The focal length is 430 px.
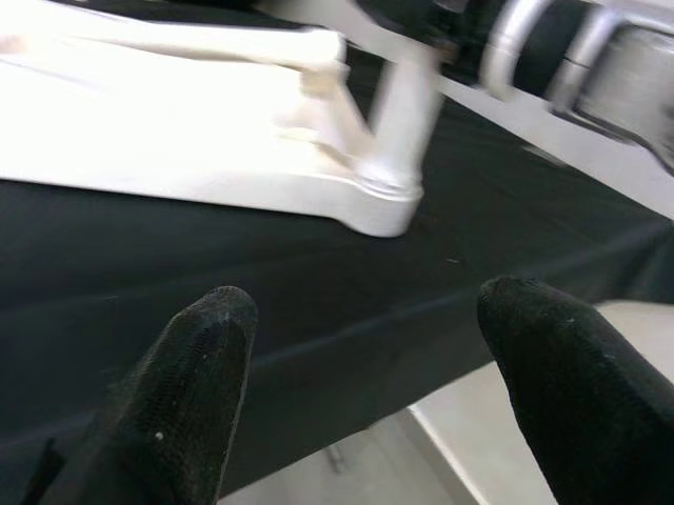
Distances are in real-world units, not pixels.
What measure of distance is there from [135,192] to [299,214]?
0.377 ft

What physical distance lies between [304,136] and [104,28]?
0.759 ft

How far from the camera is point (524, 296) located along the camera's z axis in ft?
0.287

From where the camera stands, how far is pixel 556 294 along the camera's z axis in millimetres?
84

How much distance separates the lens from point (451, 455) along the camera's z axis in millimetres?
848

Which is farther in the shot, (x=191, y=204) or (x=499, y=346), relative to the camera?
(x=191, y=204)

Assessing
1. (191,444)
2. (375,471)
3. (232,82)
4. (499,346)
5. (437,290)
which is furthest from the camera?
(375,471)

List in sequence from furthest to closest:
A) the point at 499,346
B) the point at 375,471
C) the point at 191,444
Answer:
the point at 375,471 > the point at 499,346 > the point at 191,444

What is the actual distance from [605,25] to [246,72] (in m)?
0.338

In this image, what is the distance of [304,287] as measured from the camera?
0.874 ft

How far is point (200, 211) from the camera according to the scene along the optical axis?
298 millimetres

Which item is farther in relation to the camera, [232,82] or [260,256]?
[232,82]

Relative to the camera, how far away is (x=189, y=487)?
63 mm

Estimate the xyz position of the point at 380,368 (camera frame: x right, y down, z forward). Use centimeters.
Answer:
(2.4, 7.1, 27.0)

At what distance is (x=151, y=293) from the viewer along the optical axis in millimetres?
235

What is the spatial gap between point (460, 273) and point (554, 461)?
0.253 metres

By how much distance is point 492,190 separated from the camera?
456mm

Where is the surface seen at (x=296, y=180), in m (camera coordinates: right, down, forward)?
(-0.034, -0.053, 0.312)

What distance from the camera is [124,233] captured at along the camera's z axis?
26.2 cm

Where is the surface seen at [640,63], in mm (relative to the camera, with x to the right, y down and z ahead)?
(143, -92, 207)

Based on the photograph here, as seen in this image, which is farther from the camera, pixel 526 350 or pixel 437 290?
pixel 437 290

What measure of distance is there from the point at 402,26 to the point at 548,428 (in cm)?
21.8

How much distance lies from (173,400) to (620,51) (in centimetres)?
25.0
